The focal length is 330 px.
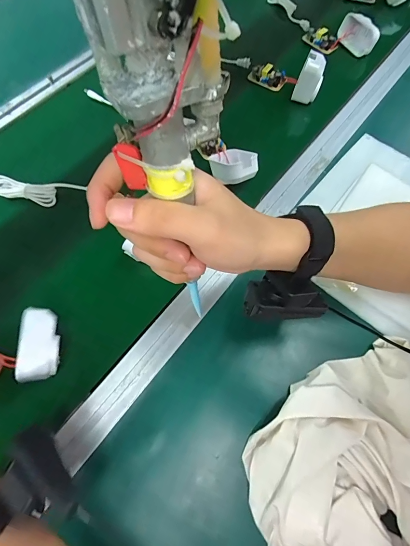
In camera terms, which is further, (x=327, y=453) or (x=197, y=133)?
(x=327, y=453)

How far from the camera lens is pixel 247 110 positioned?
61.3cm

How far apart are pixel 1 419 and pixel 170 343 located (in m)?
0.22

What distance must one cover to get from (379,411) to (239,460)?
0.463 feet

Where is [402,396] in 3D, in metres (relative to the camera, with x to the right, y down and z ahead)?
(0.183, 0.113, 0.307)

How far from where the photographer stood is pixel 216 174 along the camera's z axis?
43.2 centimetres

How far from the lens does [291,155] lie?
70.2 centimetres

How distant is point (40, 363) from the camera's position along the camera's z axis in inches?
12.83

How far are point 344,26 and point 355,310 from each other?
0.51 m

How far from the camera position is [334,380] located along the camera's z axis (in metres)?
0.31

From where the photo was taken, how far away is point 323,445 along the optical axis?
28.0cm

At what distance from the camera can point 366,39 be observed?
52.6 cm

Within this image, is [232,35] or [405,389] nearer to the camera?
[232,35]

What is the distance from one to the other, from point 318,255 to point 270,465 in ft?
0.62

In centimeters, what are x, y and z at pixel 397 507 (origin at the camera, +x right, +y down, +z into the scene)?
(15.7, 18.8, 27.5)

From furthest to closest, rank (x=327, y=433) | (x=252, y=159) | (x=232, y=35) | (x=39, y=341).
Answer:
(x=252, y=159), (x=39, y=341), (x=327, y=433), (x=232, y=35)

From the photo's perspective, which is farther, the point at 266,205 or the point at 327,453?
the point at 266,205

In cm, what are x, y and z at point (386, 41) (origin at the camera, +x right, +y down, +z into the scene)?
(40.3, -51.7, 67.6)

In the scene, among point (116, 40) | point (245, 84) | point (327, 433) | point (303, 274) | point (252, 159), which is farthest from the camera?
point (245, 84)

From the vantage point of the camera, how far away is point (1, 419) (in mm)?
400

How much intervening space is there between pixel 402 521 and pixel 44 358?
34.1 cm

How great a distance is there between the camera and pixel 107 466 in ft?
1.07
